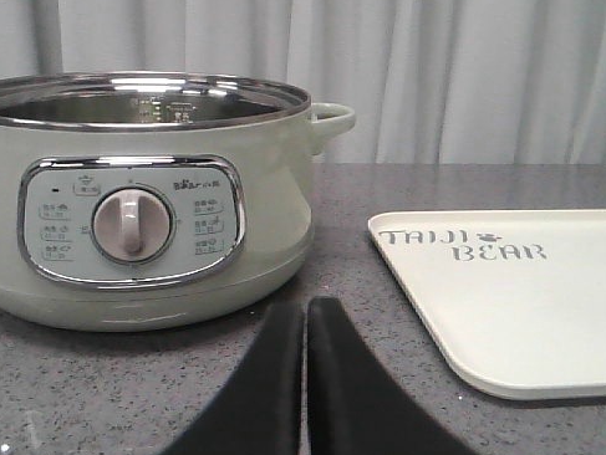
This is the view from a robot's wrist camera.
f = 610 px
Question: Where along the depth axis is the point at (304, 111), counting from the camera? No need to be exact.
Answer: approximately 40 centimeters

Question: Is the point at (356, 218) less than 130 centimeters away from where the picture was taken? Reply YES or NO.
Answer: YES

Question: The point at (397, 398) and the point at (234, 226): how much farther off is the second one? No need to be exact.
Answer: approximately 27 centimeters

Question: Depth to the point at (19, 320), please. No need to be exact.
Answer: approximately 40 centimeters

